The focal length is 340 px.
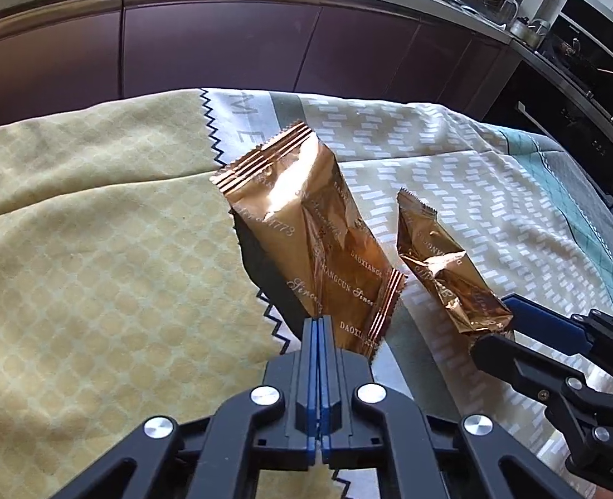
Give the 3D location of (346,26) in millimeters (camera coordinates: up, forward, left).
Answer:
(430, 562, -75)

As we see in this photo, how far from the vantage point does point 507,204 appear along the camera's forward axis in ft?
0.893

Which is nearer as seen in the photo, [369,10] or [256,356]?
[256,356]

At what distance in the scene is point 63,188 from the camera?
15.2cm

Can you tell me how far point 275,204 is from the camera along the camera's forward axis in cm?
12.6

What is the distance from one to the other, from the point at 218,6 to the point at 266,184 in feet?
1.391

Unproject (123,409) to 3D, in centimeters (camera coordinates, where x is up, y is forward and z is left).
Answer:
(-6.3, 11.0, 7.1)

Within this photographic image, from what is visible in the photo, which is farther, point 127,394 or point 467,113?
point 467,113

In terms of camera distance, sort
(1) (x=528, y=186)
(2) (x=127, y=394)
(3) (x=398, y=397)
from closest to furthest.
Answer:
1. (3) (x=398, y=397)
2. (2) (x=127, y=394)
3. (1) (x=528, y=186)

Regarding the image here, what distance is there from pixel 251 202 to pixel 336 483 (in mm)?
118

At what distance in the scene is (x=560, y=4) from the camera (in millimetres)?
1013

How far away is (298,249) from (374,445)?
0.244 ft

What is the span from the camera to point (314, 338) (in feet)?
0.354

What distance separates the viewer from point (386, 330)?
16.3 centimetres

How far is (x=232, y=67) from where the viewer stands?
494mm

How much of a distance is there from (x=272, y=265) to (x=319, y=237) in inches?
0.88

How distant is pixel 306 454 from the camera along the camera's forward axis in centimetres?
6.6

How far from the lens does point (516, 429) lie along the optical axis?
0.150 m

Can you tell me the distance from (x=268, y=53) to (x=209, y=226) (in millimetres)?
470

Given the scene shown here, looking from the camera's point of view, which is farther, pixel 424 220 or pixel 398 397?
pixel 424 220

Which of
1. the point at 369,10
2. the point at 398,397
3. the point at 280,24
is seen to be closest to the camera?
the point at 398,397

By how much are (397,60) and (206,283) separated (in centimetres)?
80.9

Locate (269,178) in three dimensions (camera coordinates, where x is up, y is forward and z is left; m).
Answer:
(0.027, 0.131, 0.014)
